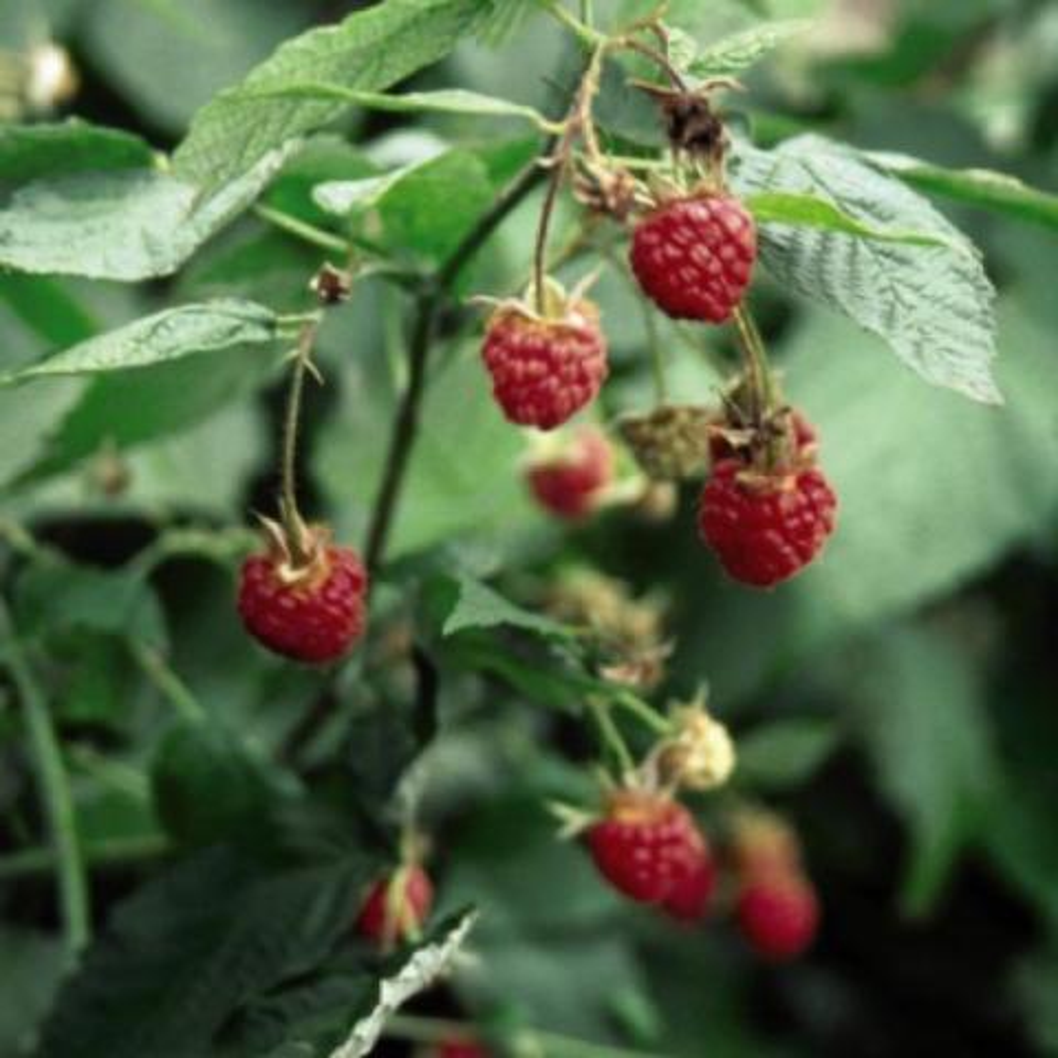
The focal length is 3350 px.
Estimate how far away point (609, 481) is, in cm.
59.5
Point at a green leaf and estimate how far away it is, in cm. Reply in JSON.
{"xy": [408, 102], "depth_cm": 42.2}
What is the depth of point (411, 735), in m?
0.50
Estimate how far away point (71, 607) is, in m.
0.53
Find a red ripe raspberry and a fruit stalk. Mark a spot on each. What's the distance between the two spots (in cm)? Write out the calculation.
Red ripe raspberry: at (765, 521), depth ≈ 46.0 cm
Fruit stalk: at (424, 351), depth ≈ 49.1 cm
Difference in the image plane ≈ 5.4 cm
Depth difference = 49.1 - 46.0 = 3.1 cm
Distance = √(difference in the image plane² + depth difference²) = √(5.4² + 3.1²) = 6.2 cm
